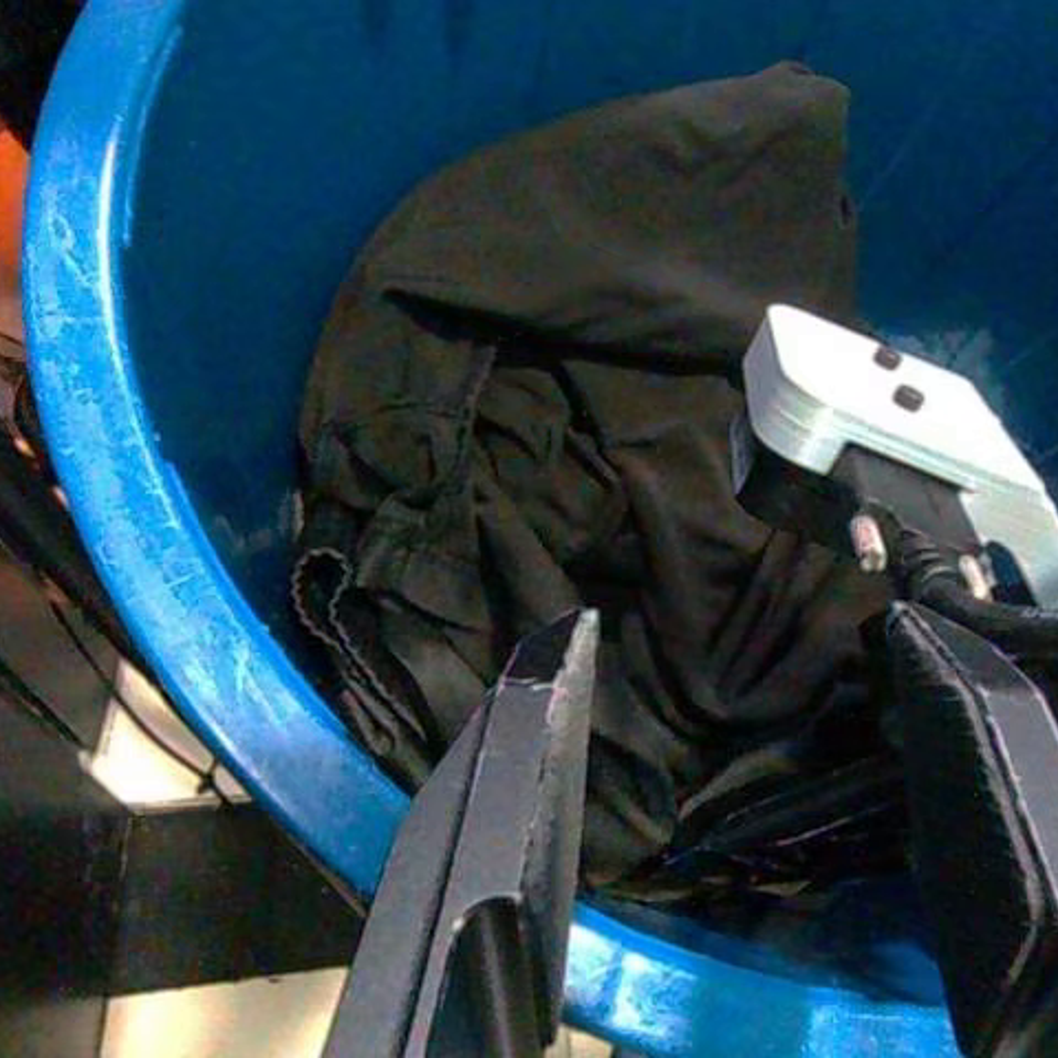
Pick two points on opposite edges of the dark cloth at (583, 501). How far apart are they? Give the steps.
Actual size ≈ 21.8 cm
Edges: (555, 124), (612, 884)
Size in the image = sqrt((612 - 555)^2 + (884 - 124)^2) = 762 px
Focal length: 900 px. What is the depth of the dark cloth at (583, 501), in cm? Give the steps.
Distance from the camera = focal length * actual size / size in the image = 900 * 21.8 / 762 = 25.7 cm
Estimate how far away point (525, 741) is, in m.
0.082
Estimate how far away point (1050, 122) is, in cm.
32.0
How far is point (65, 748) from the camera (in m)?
0.588
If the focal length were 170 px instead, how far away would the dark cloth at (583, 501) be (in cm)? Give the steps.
Distance from the camera = focal length * actual size / size in the image = 170 * 21.8 / 762 = 4.9 cm
